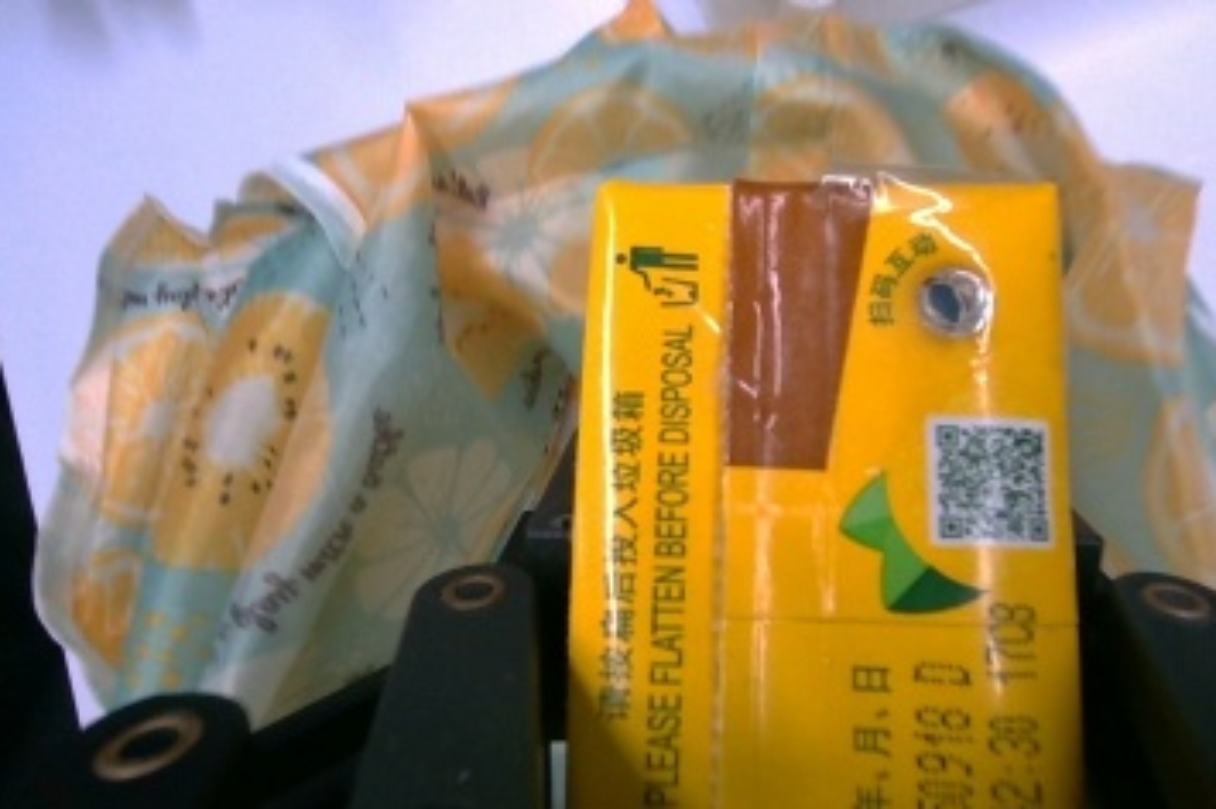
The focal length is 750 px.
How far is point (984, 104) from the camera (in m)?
0.160
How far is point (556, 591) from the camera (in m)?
0.076
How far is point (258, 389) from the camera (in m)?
0.125
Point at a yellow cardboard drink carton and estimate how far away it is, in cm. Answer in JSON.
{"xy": [823, 622], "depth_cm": 6.8}
